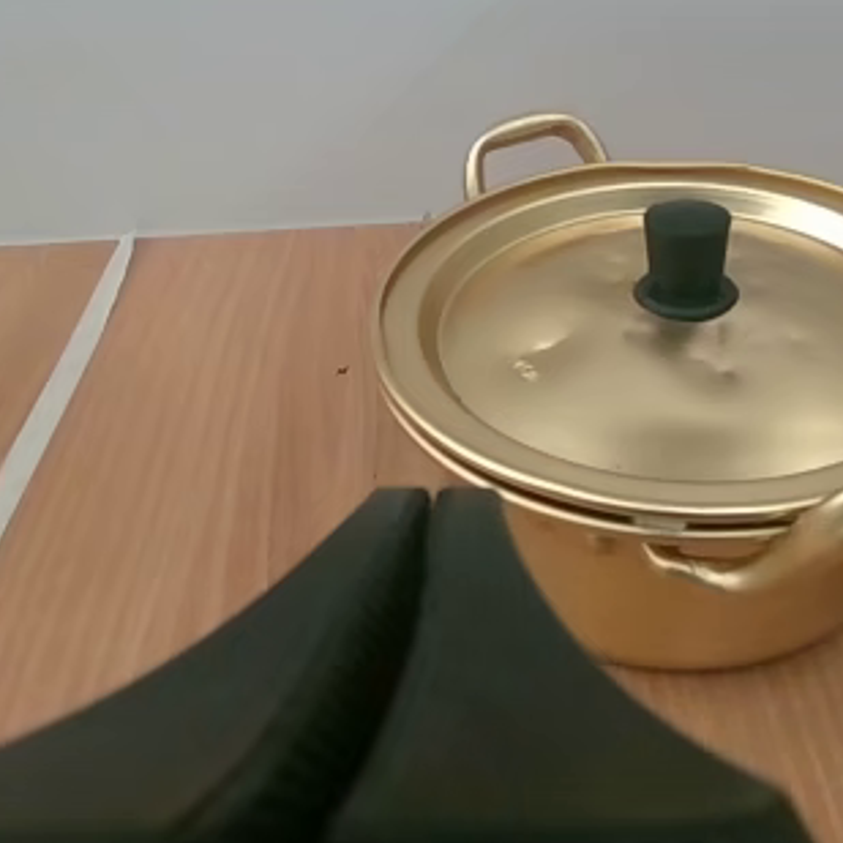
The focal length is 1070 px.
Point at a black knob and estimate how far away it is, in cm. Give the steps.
Position in the image: (686, 260)
Opposite edges: (686, 200), (686, 320)
Size in the image = 320 − 200 = 120 px
Actual size ≈ 3.2 cm
Depth = focal length × actual size ÷ size in the image = 1070 × 3.2 ÷ 120 = 28.5 cm
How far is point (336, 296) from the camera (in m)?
0.438
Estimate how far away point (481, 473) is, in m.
0.239
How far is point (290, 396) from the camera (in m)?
0.380
